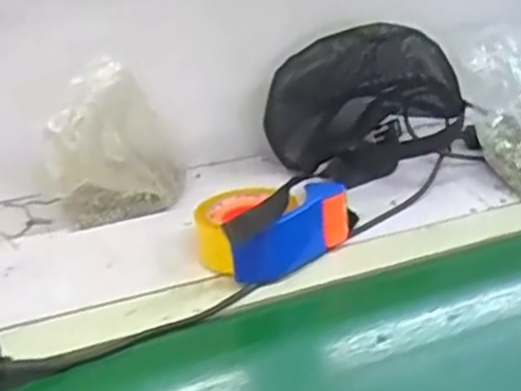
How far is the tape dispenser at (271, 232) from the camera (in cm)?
75.1
